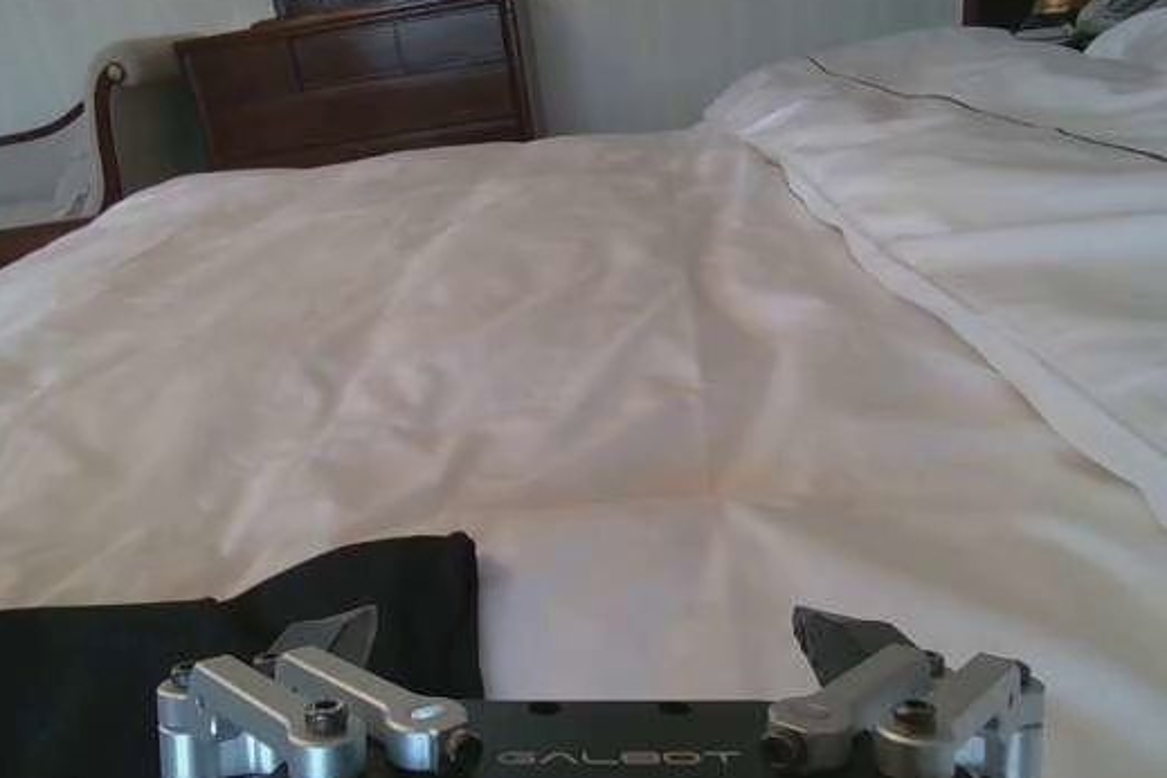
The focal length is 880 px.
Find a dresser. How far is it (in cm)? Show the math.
Pixel: (342, 84)
Edges: (198, 105), (523, 59)
Size in pixels = √((523 − 198)² + (105 − 59)²) = 328 px
True size ≈ 112.9 cm
Distance from the camera = focal length × true size / size in pixels = 880 × 112.9 / 328 = 302.9 cm
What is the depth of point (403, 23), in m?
2.846
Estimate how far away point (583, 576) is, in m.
0.376
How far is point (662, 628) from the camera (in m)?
0.340
